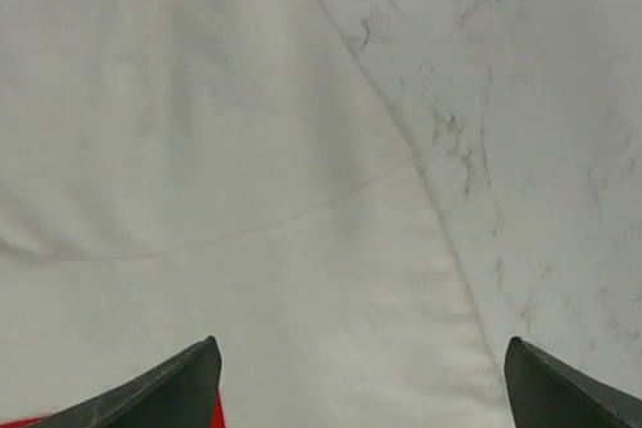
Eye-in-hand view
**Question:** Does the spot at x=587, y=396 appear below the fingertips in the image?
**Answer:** Yes.

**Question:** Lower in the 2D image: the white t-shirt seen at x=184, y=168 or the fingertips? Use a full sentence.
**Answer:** In the 2D image, the fingertips appear lower than the white t-shirt seen at x=184, y=168.

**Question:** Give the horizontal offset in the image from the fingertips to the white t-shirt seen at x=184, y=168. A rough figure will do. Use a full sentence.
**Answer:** The lateral shift required before the jaws line up with the white t-shirt seen at x=184, y=168 is 0.09 m left.

